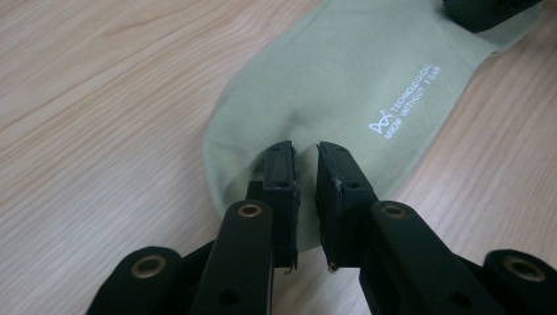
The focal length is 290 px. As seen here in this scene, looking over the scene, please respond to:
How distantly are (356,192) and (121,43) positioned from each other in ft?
0.405

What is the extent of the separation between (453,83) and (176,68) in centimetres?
13.0

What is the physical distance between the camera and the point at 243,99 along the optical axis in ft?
0.351

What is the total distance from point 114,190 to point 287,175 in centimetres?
7.1

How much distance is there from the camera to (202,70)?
0.419 feet

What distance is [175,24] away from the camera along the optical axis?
135mm

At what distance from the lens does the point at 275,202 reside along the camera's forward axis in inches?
2.86

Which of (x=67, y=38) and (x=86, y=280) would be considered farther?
(x=67, y=38)

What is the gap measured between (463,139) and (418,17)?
0.066 meters

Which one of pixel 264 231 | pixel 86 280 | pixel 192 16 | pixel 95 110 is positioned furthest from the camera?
pixel 192 16

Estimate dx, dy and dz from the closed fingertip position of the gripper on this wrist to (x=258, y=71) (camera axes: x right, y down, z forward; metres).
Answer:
(-0.019, -0.043, 0.009)

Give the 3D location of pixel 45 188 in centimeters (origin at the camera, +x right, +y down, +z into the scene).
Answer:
(-8.7, 1.2, 10.6)

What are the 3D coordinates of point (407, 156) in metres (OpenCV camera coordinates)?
(0.053, 0.000, 0.115)

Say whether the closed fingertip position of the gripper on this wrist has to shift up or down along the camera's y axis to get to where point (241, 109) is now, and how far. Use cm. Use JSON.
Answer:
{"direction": "up", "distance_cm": 2.4}

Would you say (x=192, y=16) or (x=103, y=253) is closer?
(x=103, y=253)

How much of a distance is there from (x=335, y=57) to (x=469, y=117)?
0.227 ft

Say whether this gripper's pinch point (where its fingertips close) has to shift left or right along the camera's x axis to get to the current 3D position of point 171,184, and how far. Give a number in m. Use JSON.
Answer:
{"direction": "left", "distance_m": 0.052}

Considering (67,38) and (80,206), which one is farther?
(67,38)

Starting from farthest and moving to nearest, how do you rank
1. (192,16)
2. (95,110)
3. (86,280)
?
(192,16) > (95,110) > (86,280)

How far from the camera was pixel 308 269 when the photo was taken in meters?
0.105

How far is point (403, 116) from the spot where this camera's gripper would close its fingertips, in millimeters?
49

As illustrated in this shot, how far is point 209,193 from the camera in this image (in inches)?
4.18

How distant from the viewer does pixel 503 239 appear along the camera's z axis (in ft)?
0.377

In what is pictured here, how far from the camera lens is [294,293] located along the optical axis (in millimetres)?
102

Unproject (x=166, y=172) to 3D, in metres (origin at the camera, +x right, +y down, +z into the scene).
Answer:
(-0.044, 0.006, 0.112)

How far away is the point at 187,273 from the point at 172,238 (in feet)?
0.159

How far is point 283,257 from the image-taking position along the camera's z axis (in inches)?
2.89
